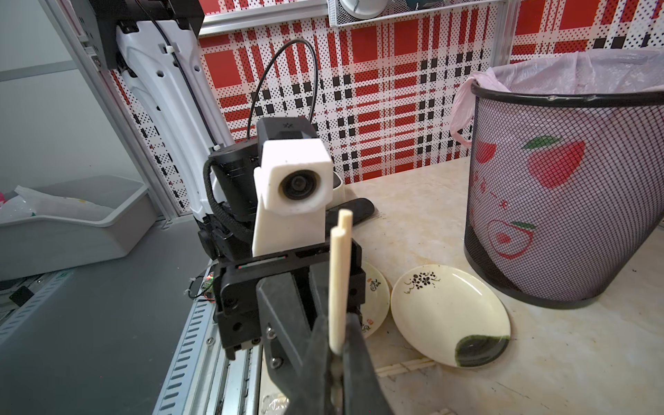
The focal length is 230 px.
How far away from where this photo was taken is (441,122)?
751 mm

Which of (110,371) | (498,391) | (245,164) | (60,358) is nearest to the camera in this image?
(245,164)

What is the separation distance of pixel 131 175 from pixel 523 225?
884mm

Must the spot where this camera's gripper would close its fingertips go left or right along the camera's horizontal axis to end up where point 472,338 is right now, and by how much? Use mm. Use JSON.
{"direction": "right", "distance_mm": 182}

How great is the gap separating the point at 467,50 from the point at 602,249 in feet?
2.00

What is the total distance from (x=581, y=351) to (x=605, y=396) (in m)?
0.04

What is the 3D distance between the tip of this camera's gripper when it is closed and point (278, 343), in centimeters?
5.7

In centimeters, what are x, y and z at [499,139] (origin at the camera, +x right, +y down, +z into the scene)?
(19.7, -7.2, 27.8)

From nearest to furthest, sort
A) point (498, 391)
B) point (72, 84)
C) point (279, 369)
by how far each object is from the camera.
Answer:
point (279, 369), point (498, 391), point (72, 84)

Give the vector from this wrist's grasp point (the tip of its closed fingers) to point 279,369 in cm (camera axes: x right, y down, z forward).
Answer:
(-3.4, 4.3, 4.5)

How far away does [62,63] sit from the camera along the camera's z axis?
1.701 ft

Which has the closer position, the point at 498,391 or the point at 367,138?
the point at 498,391

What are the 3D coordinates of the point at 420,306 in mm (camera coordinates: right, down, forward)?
(132, 146, 356)

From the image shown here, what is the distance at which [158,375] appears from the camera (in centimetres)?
32.8

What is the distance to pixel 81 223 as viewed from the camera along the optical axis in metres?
0.49

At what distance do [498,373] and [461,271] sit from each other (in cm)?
13.5

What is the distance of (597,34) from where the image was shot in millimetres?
476

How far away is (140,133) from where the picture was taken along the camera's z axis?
58.8cm

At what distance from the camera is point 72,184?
0.63 m

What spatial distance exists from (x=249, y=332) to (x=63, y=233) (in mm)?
637

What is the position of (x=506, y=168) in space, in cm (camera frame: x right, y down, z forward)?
(21.0, -4.1, 28.4)

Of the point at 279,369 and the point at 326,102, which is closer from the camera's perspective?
the point at 279,369

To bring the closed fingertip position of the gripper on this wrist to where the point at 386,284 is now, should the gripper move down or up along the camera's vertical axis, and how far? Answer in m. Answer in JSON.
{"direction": "down", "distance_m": 0.071}

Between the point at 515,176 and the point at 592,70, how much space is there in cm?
21.4

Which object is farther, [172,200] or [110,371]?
[172,200]

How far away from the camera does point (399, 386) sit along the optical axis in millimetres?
278

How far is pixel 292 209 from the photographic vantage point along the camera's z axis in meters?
0.12
